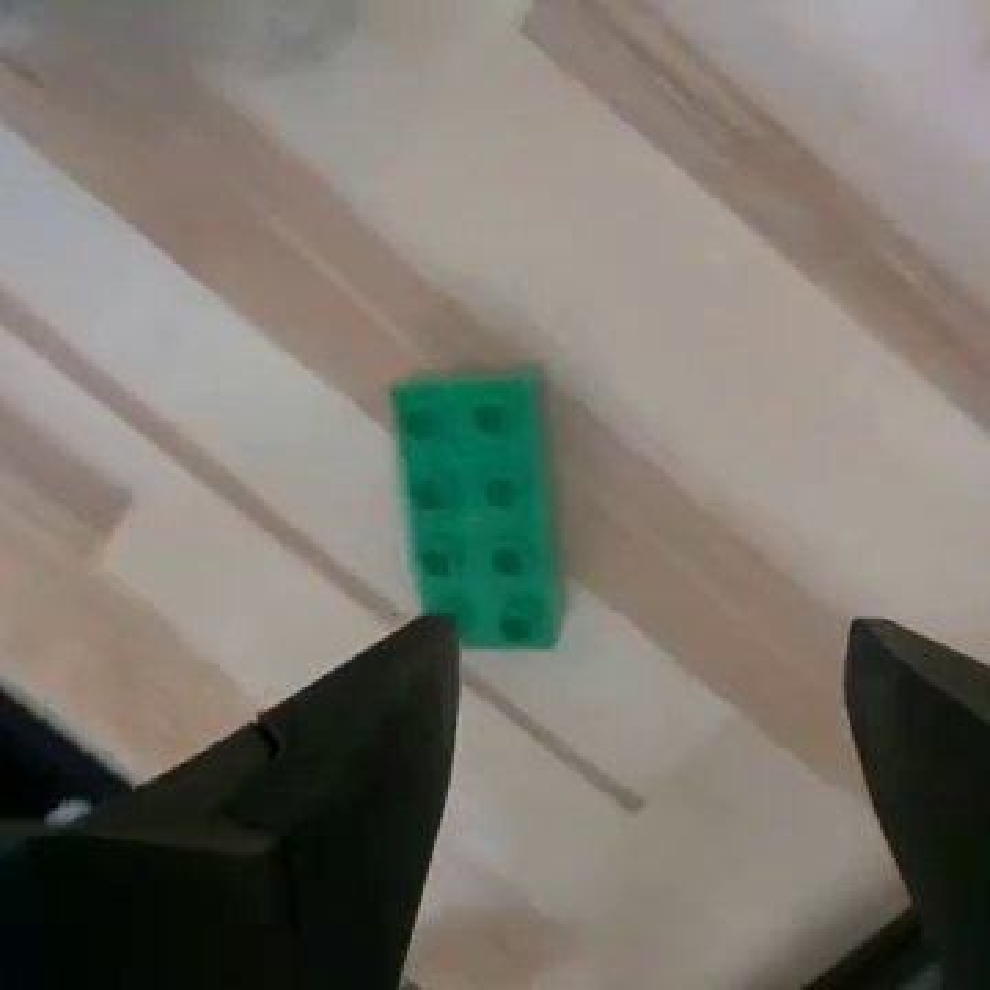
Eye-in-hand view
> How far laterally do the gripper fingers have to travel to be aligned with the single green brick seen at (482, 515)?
My estimate is 3.2 centimeters to the left.
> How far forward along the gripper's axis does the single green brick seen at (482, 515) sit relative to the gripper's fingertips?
Roughly 9.4 centimeters.
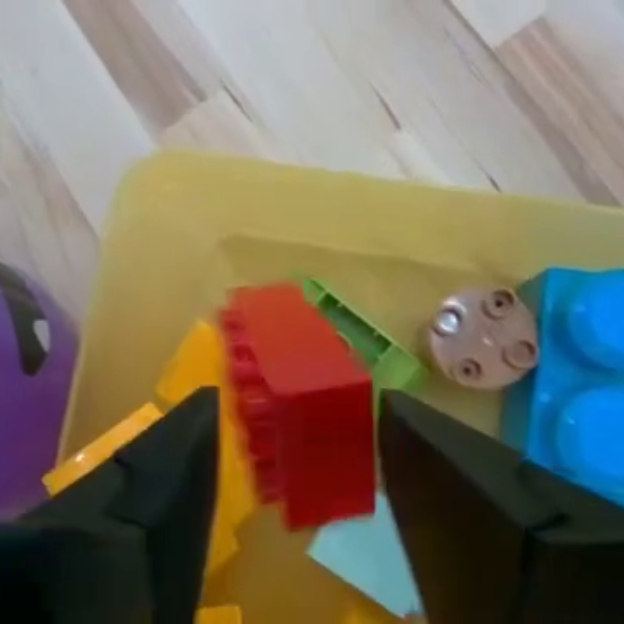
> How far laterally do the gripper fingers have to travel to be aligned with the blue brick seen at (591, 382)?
My estimate is 8.6 centimeters to the right.
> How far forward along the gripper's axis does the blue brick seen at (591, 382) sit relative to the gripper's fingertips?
Roughly 4.6 centimeters.
